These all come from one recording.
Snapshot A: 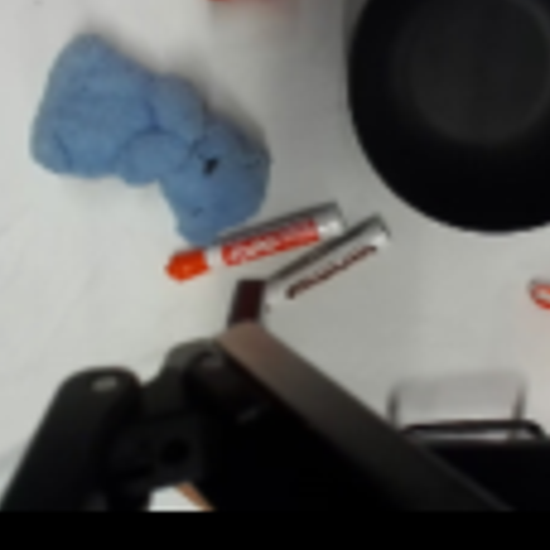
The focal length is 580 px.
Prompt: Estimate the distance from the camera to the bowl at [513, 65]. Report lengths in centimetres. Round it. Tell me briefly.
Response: Estimated at 34 centimeters.

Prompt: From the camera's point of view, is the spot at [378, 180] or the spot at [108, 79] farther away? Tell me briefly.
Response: The spot at [378, 180] is further.

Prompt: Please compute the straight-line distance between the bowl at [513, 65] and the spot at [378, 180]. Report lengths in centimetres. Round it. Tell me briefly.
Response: ~11 centimeters

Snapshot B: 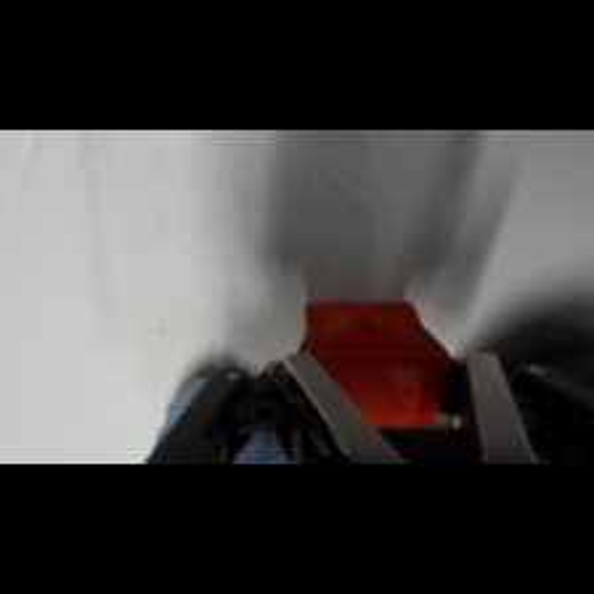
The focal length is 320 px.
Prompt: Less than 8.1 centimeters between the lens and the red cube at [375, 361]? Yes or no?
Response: No

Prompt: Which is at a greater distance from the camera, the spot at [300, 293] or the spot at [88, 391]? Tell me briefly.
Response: The spot at [88, 391] is the farther one.

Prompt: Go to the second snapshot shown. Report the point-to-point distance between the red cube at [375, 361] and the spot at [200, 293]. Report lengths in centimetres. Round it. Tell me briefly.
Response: Best guess: 12 centimeters.

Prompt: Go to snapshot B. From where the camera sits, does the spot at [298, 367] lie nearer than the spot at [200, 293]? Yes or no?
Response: Yes

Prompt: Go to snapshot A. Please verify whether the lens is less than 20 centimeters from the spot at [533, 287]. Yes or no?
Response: No

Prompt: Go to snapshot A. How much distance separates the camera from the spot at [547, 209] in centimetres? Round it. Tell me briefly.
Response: The camera is 33 centimeters from the spot at [547, 209].

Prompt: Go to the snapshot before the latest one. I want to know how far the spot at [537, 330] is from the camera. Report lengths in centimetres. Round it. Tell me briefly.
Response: Around 41 centimeters.

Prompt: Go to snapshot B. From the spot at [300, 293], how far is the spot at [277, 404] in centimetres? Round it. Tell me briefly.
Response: Looks like 10 centimeters.

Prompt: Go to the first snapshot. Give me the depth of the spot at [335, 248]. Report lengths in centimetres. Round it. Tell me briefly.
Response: Approximately 39 centimeters.

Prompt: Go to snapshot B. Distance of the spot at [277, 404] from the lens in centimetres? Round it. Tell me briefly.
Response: Somewhere near 10 centimeters.

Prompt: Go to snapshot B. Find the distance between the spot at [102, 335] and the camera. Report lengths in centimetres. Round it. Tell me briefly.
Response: Roughly 21 centimeters from the viewpoint.

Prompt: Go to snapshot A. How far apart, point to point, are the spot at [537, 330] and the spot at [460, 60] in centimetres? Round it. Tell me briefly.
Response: 20 centimeters

